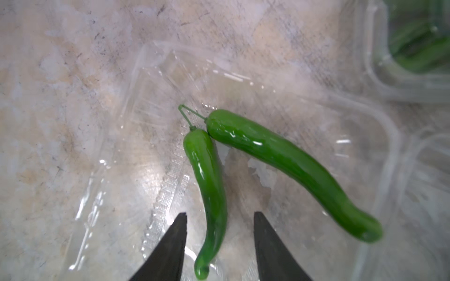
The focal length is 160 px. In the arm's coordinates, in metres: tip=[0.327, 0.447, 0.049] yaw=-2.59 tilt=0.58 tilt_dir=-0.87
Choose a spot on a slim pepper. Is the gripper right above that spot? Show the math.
Slim pepper: pixel (210, 175)
Where the gripper would land: (221, 222)
Error right in the picture ≈ -0.007 m
Error up in the picture ≈ 0.028 m
Picture right, in the arm's axes = (cos(yaw), sin(yaw)) = (cos(-2.59), sin(-2.59)) = (-0.852, -0.524)
Picture up, in the arm's axes = (-sin(yaw), cos(yaw)) = (0.524, -0.852)
Move = error right × picture right + error up × picture up = -0.007 × (-0.852, -0.524) + 0.028 × (0.524, -0.852) = (0.021, -0.020) m
Target = tip + move = (0.327, 0.447) + (0.021, -0.020) = (0.348, 0.427) m
Distance to move = √(0.021² + (-0.020)²) = 0.029 m
Lined up (within 0.02 m)? 0.029 ≥ 0.02, so no
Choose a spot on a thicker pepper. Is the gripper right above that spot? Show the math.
Thicker pepper: pixel (287, 155)
Where the gripper would land: (221, 222)
Error right in the picture ≈ 0.037 m
Error up in the picture ≈ 0.039 m
Picture right, in the arm's axes = (cos(yaw), sin(yaw)) = (cos(-2.59), sin(-2.59)) = (-0.852, -0.524)
Picture up, in the arm's axes = (-sin(yaw), cos(yaw)) = (0.524, -0.852)
Move = error right × picture right + error up × picture up = 0.037 × (-0.852, -0.524) + 0.039 × (0.524, -0.852) = (-0.011, -0.053) m
Target = tip + move = (0.327, 0.447) + (-0.011, -0.053) = (0.316, 0.394) m
Distance to move = √((-0.011)² + (-0.053)²) = 0.054 m
Lined up (within 0.02 m)? 0.054 ≥ 0.02, so no
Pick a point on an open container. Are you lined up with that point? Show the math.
Open container: pixel (156, 80)
Where the gripper would land: (221, 222)
Error right in the picture ≈ -0.060 m
Error up in the picture ≈ 0.098 m
Picture right, in the arm's axes = (cos(yaw), sin(yaw)) = (cos(-2.59), sin(-2.59)) = (-0.852, -0.524)
Picture up, in the arm's axes = (-sin(yaw), cos(yaw)) = (0.524, -0.852)
Move = error right × picture right + error up × picture up = -0.060 × (-0.852, -0.524) + 0.098 × (0.524, -0.852) = (0.102, -0.052) m
Target = tip + move = (0.327, 0.447) + (0.102, -0.052) = (0.429, 0.395) m
Distance to move = √(0.102² + (-0.052)²) = 0.114 m
Lined up (within 0.02 m)? 0.114 ≥ 0.02, so no
